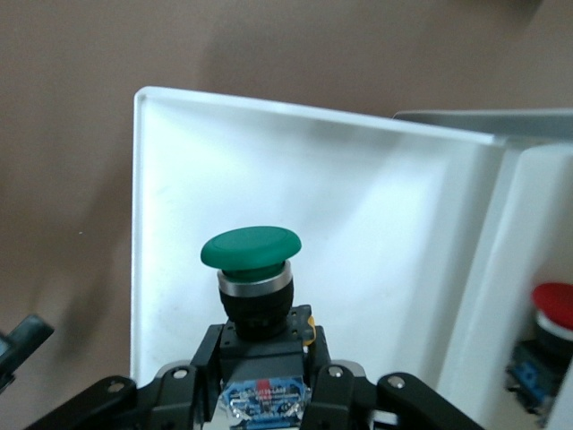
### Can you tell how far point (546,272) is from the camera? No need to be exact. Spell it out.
nineteen centimetres

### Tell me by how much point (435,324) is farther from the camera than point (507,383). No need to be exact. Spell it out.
seven centimetres

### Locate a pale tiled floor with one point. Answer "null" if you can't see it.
null

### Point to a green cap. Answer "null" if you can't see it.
(252,248)

